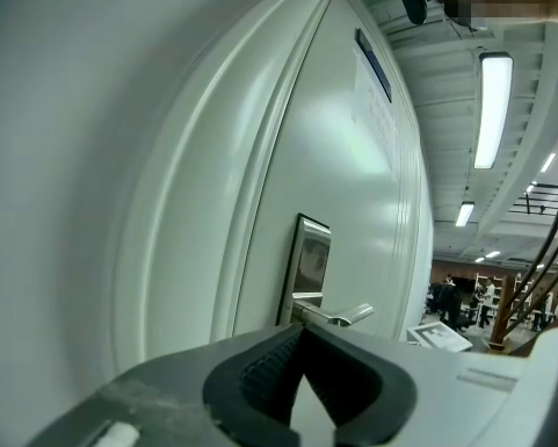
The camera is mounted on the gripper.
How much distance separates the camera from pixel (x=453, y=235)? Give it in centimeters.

Maybe 261 cm.

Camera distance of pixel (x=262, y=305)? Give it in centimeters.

Approximately 19 cm.

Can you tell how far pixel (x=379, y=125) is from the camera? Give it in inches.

Looks like 17 in.

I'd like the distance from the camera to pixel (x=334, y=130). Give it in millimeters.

It's 272 mm away.

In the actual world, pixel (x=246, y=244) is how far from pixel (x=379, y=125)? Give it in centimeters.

Straight line: 51 cm.

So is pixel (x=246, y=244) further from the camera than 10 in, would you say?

Nope.

